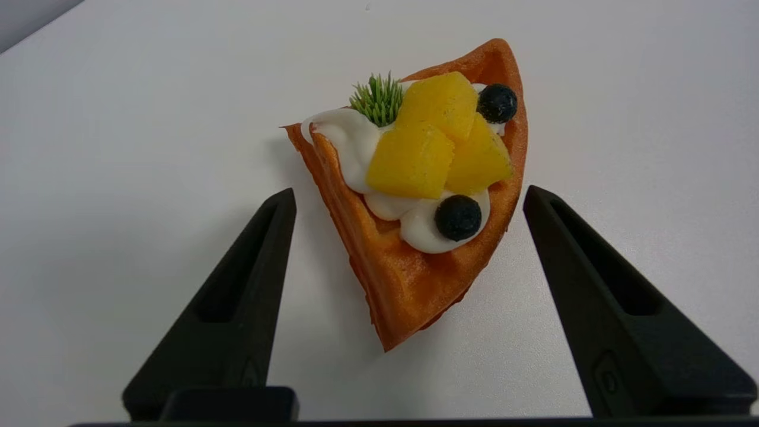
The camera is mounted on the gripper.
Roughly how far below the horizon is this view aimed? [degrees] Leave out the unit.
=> 78
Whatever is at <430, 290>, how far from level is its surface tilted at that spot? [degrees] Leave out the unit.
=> 6
